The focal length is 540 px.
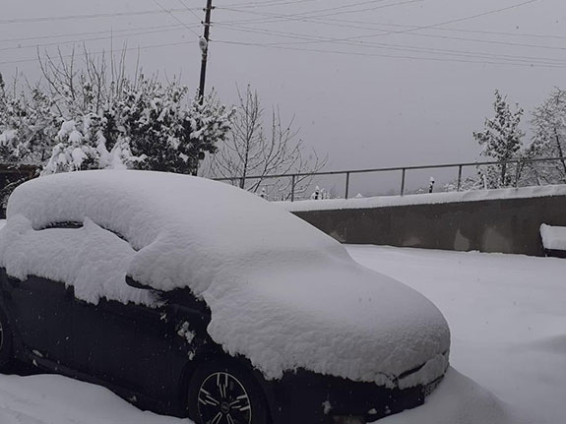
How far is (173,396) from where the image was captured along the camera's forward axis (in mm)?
3334

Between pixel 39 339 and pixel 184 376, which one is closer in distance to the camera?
pixel 184 376

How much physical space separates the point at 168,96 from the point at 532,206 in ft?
41.8

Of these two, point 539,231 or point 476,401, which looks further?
point 539,231

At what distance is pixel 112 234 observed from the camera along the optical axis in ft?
12.7

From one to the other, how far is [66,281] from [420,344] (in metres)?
2.50

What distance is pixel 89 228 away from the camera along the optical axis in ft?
13.2

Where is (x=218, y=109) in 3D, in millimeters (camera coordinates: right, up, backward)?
(-2493, 3927, -20738)

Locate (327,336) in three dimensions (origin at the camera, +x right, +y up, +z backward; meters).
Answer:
(0.24, -0.69, -2.98)

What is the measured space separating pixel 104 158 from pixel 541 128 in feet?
74.7

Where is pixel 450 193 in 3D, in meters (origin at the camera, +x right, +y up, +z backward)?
(3.58, 0.40, -11.61)

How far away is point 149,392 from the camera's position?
3433mm

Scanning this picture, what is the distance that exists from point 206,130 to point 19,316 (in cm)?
1495

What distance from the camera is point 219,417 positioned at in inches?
123

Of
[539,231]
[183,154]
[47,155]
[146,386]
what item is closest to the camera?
[146,386]

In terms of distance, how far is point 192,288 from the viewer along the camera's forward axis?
132 inches

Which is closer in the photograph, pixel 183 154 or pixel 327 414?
pixel 327 414

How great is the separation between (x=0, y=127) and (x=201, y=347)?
2654 cm

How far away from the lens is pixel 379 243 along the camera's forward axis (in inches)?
470

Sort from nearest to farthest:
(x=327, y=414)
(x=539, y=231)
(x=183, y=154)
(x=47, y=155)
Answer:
(x=327, y=414) → (x=539, y=231) → (x=183, y=154) → (x=47, y=155)

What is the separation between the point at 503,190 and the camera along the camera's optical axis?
438 inches

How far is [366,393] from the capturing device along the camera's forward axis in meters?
2.97

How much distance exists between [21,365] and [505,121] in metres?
28.2
